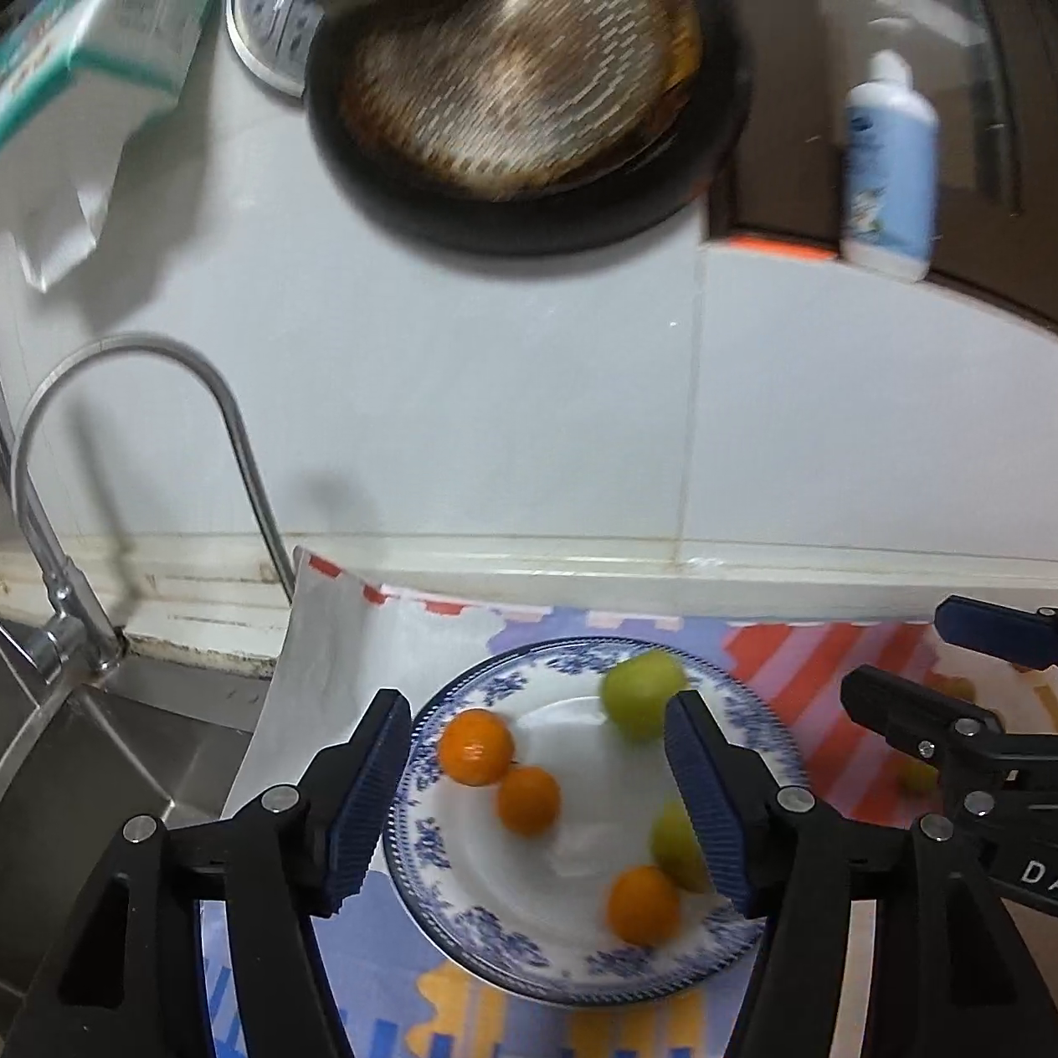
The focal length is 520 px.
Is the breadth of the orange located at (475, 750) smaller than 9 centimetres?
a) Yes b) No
a
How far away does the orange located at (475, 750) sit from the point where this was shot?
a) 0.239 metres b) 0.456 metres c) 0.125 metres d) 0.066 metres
a
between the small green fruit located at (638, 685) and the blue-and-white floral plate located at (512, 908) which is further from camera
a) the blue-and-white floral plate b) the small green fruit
b
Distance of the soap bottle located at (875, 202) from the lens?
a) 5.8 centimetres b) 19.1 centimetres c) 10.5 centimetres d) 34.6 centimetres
b
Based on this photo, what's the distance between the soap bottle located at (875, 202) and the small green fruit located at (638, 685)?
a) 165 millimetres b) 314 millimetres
b
